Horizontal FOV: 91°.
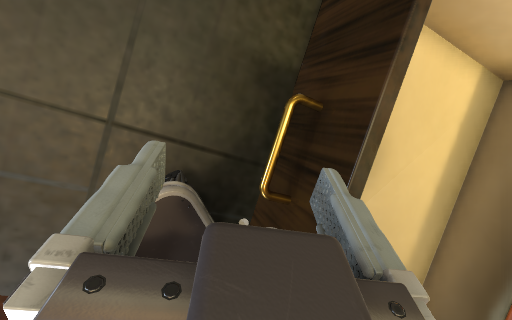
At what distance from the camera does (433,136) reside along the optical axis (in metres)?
0.470

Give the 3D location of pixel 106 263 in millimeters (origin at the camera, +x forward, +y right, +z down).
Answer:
(64, -38, 26)

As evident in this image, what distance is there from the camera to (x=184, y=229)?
38.03 inches

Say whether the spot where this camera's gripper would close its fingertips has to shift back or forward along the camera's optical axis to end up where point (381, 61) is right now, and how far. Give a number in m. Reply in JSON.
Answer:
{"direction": "forward", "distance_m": 0.072}

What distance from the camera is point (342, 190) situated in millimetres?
137

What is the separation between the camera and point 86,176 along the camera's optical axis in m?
1.039

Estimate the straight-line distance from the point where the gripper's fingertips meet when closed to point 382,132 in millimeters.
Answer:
145

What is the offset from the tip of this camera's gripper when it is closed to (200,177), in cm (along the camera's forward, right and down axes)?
(104.0, -25.7, 7.5)

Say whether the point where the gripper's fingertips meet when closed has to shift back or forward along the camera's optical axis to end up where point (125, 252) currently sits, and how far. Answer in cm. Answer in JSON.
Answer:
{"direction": "back", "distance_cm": 5.5}

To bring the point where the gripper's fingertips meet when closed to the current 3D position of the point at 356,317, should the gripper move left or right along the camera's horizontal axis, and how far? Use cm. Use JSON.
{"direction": "right", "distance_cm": 2.5}

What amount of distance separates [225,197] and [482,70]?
3.410 ft

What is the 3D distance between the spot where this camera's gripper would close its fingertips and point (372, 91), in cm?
15.4

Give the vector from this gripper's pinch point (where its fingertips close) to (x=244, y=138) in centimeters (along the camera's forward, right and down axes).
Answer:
(107.7, -4.9, -11.5)

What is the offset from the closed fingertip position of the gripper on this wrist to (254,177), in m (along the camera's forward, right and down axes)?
(1.133, 0.000, 0.081)

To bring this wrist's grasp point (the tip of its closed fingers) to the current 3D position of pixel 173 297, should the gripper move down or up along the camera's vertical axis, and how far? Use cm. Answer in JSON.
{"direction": "down", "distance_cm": 2.4}

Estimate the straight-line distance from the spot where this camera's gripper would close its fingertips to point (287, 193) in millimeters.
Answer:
171

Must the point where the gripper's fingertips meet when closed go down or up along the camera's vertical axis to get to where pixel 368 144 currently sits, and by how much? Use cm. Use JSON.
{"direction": "up", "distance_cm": 2.3}

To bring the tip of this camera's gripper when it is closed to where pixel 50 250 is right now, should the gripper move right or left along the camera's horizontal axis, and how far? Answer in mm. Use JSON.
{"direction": "left", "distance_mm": 52}

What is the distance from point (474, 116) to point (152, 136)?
3.503 feet

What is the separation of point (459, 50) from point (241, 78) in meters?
0.864
